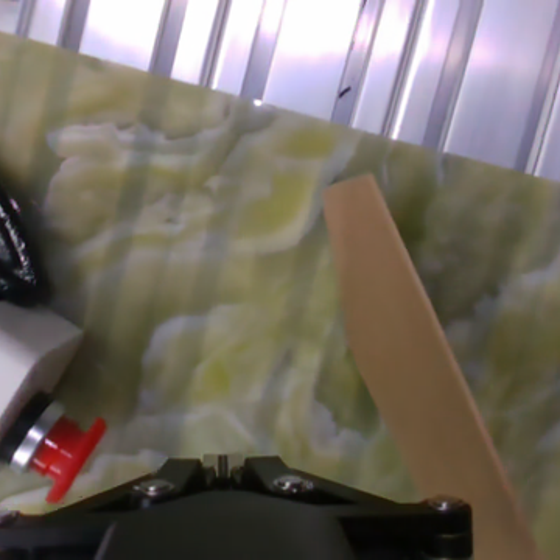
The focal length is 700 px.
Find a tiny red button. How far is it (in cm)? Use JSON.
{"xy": [64, 451], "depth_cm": 25.8}
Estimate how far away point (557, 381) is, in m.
0.30
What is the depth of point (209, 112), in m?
0.30
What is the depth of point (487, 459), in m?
0.21
